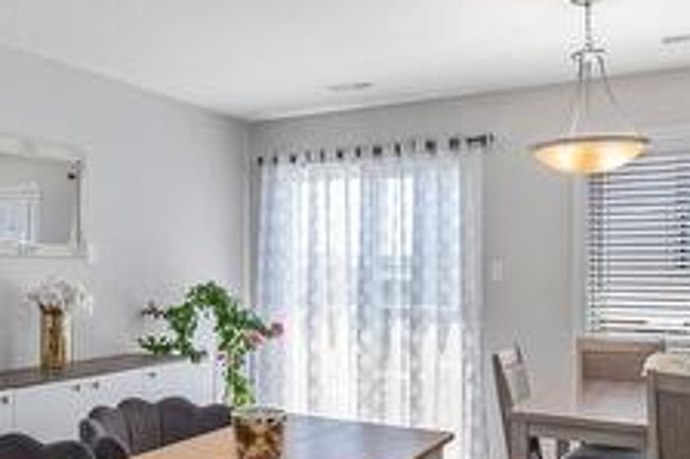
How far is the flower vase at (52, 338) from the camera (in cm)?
372.0
